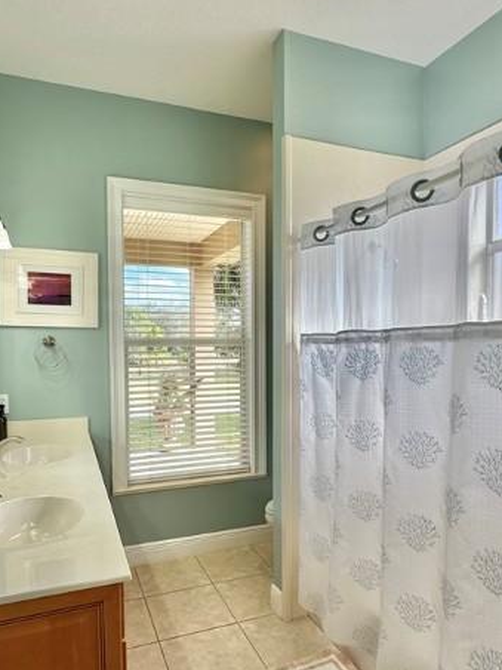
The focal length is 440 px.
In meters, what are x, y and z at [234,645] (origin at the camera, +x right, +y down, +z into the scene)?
(-0.08, 1.41, 1.87)

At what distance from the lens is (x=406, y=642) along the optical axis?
4.80 feet

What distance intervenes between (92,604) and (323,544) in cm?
126

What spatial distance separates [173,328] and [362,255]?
1.33m

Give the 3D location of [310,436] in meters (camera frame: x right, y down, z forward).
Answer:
(0.27, 0.48, 2.00)

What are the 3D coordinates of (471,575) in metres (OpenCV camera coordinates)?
(0.64, 0.71, 1.25)

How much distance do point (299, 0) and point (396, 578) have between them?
2284 mm

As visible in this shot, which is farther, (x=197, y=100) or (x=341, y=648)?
(x=197, y=100)

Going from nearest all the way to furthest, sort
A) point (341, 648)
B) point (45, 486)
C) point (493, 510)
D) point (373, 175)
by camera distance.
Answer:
point (493, 510) < point (45, 486) < point (341, 648) < point (373, 175)

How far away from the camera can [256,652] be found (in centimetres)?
183

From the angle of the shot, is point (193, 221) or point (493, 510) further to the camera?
point (193, 221)

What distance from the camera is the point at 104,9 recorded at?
192cm

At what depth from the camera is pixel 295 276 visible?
2082 mm

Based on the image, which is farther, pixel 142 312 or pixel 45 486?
pixel 142 312

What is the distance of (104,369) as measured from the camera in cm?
250

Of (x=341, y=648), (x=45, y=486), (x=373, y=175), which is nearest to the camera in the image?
(x=45, y=486)

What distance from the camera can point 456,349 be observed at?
1327mm

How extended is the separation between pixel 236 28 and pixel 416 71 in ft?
3.18

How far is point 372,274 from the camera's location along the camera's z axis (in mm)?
1723

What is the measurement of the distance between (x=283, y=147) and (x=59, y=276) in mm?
1357

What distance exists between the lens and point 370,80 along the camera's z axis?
2.27 meters

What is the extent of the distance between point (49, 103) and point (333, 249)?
70.7 inches

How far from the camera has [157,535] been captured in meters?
2.59
